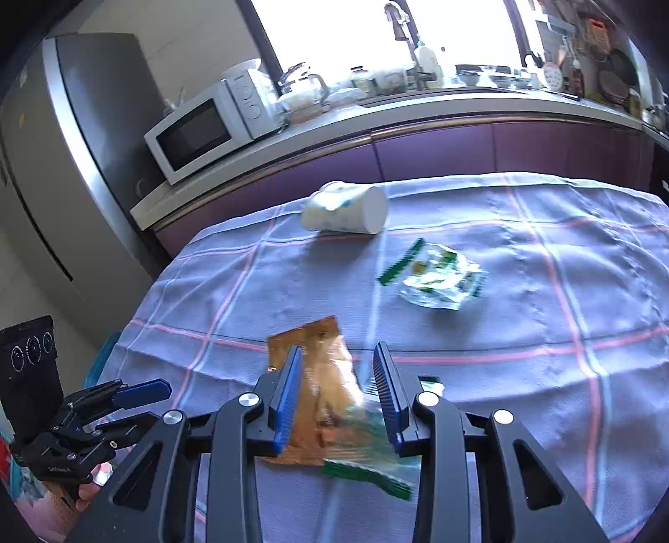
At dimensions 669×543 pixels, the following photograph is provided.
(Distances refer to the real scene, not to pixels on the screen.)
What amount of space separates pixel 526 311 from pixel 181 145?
1008 millimetres

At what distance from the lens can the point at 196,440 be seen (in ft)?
0.20

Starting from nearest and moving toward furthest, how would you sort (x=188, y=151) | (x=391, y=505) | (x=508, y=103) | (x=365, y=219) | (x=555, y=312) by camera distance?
(x=391, y=505), (x=555, y=312), (x=365, y=219), (x=508, y=103), (x=188, y=151)

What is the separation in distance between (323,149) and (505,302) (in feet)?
1.80

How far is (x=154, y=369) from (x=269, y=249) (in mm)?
212

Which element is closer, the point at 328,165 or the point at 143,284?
the point at 328,165

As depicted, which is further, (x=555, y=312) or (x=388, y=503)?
(x=555, y=312)

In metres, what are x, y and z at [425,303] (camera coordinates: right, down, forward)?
(0.069, 0.011, 0.189)

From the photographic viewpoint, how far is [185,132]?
2.109 ft

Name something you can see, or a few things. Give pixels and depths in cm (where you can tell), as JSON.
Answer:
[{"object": "purple kitchen counter", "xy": [460, 142], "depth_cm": 53.4}, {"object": "gold wrapper", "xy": [318, 376], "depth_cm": 16.2}, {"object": "white paper cup", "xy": [347, 209], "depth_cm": 25.7}, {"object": "microwave", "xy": [197, 130], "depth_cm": 64.4}, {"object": "purple checked tablecloth", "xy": [544, 334], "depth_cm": 13.8}, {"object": "grey fridge", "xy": [63, 146]}]

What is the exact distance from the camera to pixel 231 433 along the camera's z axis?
0.199ft

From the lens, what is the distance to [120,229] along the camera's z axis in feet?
1.90

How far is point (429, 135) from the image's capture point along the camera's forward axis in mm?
529

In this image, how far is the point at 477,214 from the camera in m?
0.25

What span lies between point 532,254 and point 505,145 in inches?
22.92

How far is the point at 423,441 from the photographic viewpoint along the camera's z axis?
0.205 ft

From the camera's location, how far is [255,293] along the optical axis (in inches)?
10.86

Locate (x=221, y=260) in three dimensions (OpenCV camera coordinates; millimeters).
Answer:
(-170, -44, 355)
